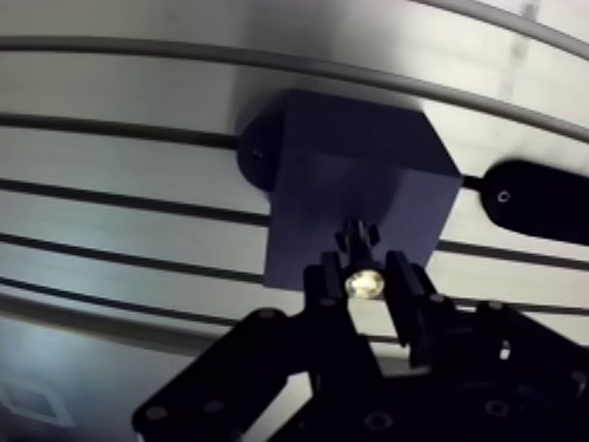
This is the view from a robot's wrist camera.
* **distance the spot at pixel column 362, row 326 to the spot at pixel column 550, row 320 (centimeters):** 16.8
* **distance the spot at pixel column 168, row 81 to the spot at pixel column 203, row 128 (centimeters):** 3.3
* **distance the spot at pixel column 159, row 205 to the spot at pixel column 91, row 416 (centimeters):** 30.0
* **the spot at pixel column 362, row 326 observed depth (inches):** 13.2
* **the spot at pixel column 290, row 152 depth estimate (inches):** 6.9
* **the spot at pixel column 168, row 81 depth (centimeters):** 22.4
